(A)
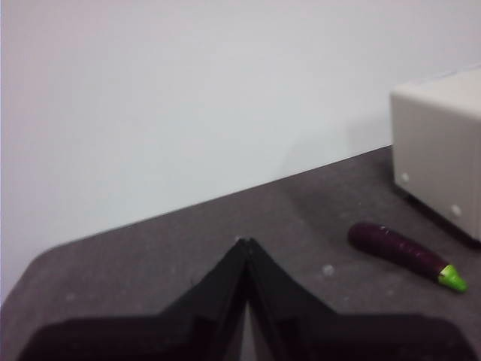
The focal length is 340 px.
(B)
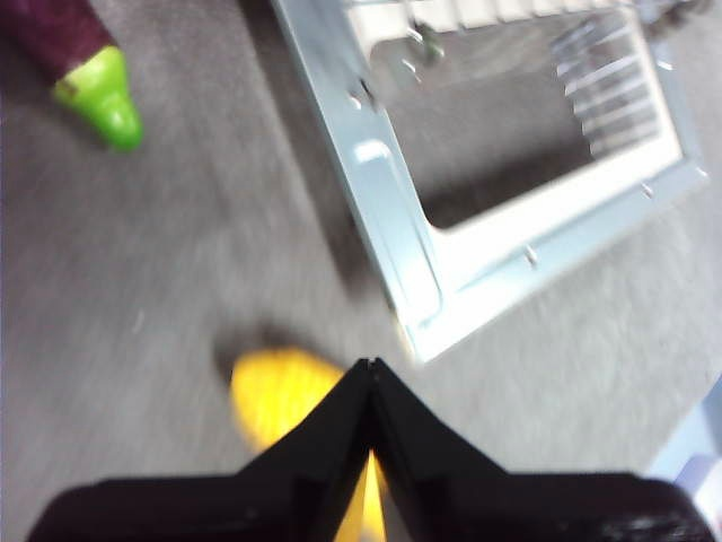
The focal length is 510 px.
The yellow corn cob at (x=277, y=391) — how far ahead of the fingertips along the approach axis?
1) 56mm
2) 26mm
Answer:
1
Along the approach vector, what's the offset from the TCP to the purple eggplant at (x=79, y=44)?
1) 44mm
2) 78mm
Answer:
2
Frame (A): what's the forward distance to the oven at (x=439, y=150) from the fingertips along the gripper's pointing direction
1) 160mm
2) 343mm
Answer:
2
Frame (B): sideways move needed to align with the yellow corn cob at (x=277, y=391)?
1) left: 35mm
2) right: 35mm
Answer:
1
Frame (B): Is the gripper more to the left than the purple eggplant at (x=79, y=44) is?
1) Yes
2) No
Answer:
2
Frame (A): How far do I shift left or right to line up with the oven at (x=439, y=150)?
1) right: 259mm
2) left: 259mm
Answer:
1
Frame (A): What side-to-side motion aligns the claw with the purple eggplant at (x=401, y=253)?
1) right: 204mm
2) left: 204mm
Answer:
1
